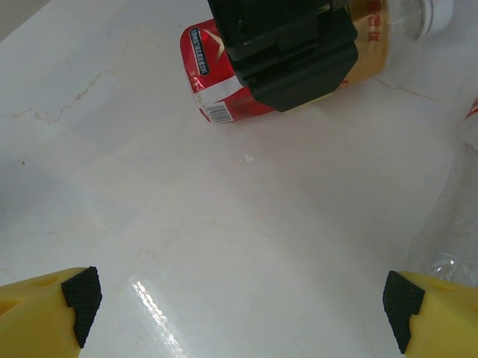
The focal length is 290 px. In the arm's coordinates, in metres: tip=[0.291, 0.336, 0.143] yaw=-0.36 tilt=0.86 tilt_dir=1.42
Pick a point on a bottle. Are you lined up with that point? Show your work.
Bottle: pixel (444, 250)
Spot straight below the gripper: (282, 289)
Gap right in the picture ≈ 0.107 m
Gap up in the picture ≈ 0.024 m
Picture right, in the arm's axes = (cos(yaw), sin(yaw)) = (cos(-0.36), sin(-0.36)) = (0.936, -0.352)
Picture up, in the arm's axes = (-sin(yaw), cos(yaw)) = (0.352, 0.936)
Move = gap right × picture right + gap up × picture up = 0.107 × (0.936, -0.352) + 0.024 × (0.352, 0.936) = (0.109, -0.015) m
Goal = tip + move = (0.291, 0.336) + (0.109, -0.015) = (0.400, 0.321) m
Distance to move = √(0.109² + (-0.015)²) = 0.110 m
Lined up (within 0.02 m)? 0.110 ≥ 0.02, so no
